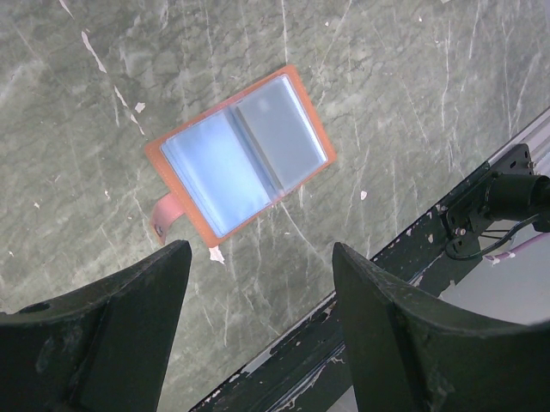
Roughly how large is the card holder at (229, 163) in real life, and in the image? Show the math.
Real span ≈ 17.8 cm
Opposite edges: (153, 211), (318, 117)
Span in the image = √((318 - 153)² + (211 - 117)²) = 190 px
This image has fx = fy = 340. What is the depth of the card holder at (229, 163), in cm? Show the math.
Distance = focal length × real span / span in the image = 340 × 17.8 / 190 = 31.9 cm
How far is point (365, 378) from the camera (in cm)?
9.5
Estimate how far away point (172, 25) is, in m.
0.271
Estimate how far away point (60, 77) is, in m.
0.241
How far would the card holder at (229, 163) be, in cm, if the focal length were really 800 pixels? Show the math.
Distance = focal length × real span / span in the image = 800 × 17.8 / 190 = 74.9 cm
